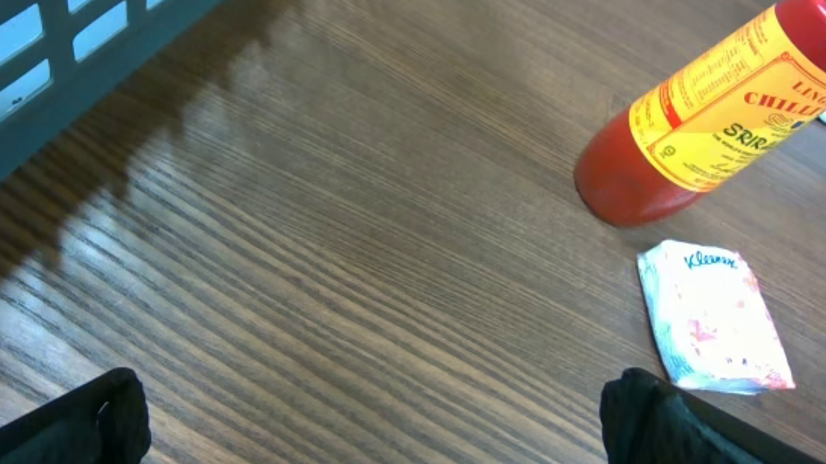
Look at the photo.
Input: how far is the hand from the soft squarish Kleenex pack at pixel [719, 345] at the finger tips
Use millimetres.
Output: Distance is 215 mm.
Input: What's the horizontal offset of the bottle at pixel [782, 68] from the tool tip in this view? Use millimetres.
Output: Around 158 mm to the right.
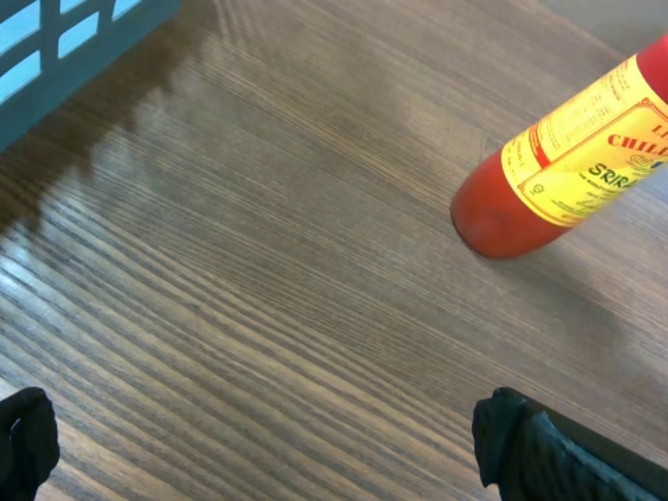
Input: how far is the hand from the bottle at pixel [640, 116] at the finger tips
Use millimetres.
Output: Distance is 207 mm.
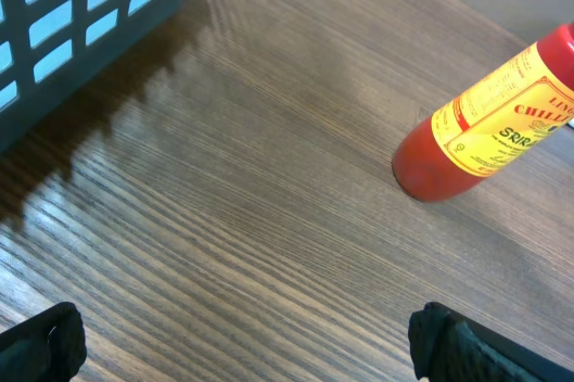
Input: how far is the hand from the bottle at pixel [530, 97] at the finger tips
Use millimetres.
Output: Distance is 207 mm.
